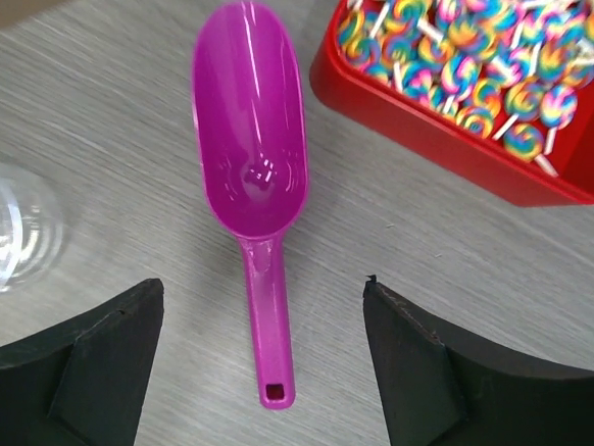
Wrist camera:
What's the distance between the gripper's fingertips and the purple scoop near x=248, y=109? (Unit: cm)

11.9 cm, roughly.

